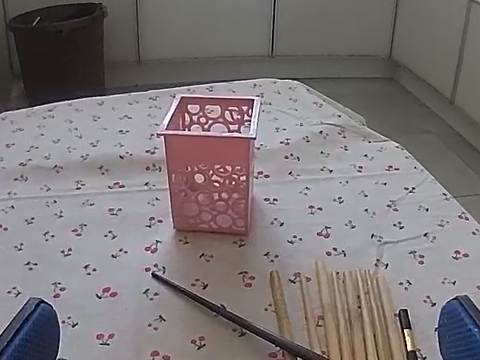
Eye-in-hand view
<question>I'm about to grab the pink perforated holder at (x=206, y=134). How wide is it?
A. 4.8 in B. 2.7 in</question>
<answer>B</answer>
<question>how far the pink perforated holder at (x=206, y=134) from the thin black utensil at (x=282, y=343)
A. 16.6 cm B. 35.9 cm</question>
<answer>A</answer>
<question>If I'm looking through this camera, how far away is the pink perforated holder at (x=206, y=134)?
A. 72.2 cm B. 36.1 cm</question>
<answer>B</answer>
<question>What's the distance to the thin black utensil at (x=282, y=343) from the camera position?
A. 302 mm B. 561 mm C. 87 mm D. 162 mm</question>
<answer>A</answer>
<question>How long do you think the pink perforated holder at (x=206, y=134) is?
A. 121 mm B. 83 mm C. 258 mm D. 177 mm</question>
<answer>A</answer>
